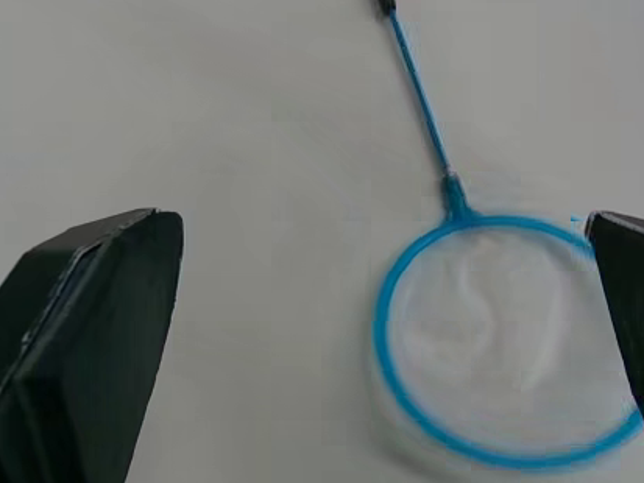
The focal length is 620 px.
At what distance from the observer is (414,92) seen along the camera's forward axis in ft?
0.578

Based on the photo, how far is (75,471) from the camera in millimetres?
67

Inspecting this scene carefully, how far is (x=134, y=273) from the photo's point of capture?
82 millimetres

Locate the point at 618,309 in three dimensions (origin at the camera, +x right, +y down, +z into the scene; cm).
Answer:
(4.6, 1.1, 9.3)

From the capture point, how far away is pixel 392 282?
0.157 m

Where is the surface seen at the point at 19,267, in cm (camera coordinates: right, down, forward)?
(-3.4, 0.3, 7.1)

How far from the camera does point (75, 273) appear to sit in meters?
0.071

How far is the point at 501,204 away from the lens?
0.160 m

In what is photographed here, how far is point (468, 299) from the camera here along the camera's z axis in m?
0.155

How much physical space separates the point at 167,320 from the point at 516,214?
0.099 m

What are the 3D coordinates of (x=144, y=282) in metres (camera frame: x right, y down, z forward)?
(-0.024, 0.005, 0.086)

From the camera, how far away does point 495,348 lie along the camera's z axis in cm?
15.1

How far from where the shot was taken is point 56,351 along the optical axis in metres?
0.064
